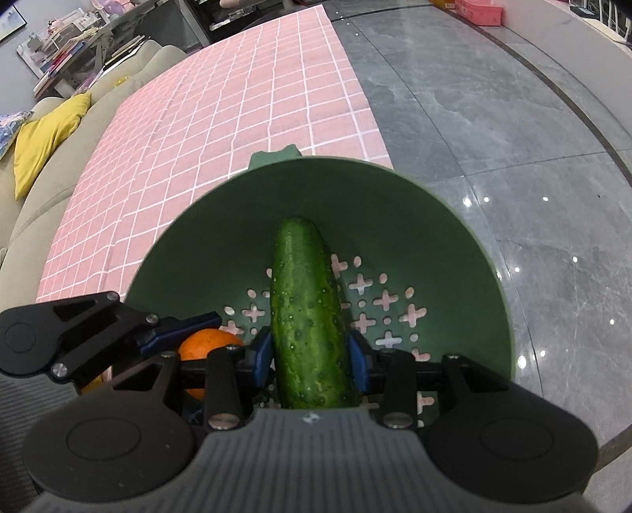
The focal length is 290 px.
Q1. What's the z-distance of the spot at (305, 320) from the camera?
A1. About 12.4 centimetres.

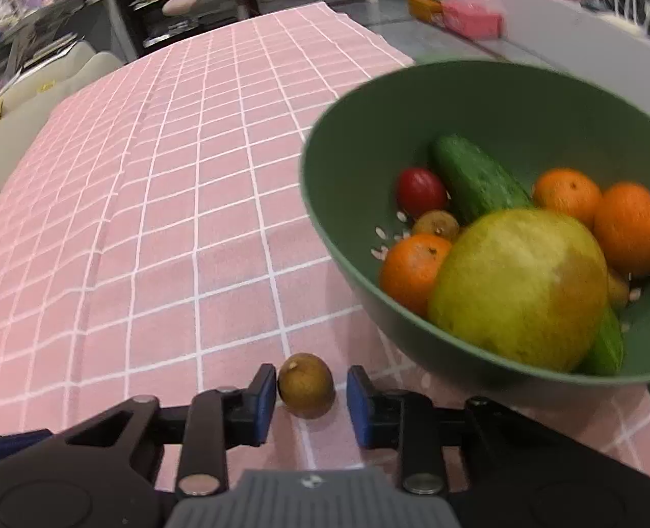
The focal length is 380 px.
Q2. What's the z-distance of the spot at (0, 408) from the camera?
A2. About 18.4 centimetres.

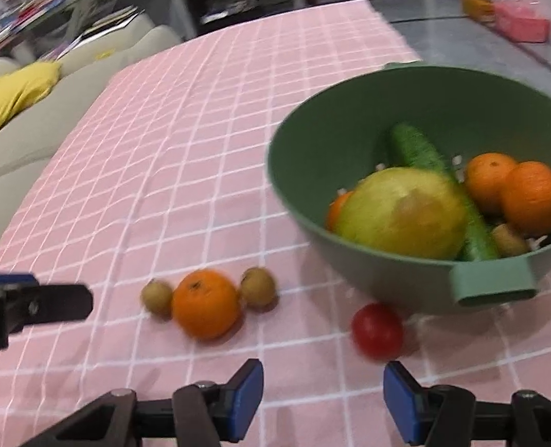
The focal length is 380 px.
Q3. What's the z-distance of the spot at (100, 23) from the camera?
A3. About 138.7 centimetres.

